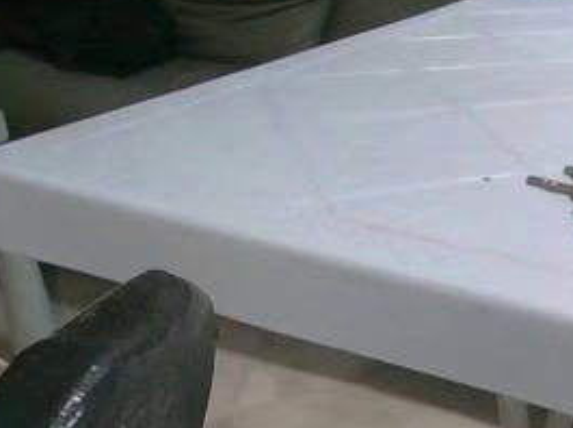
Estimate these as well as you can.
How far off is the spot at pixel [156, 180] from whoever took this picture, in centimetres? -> The camera is 41.7 centimetres from the spot at pixel [156, 180].
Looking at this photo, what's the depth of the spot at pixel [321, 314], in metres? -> Somewhere near 0.341 metres.
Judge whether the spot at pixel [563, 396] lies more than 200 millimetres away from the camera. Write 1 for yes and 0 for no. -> 1
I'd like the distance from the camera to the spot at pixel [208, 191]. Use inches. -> I'd estimate 15.8 inches.
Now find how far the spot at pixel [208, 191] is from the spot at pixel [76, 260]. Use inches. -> Around 2.6 inches, point to point.
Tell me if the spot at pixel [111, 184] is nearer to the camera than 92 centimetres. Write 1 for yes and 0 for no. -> 1
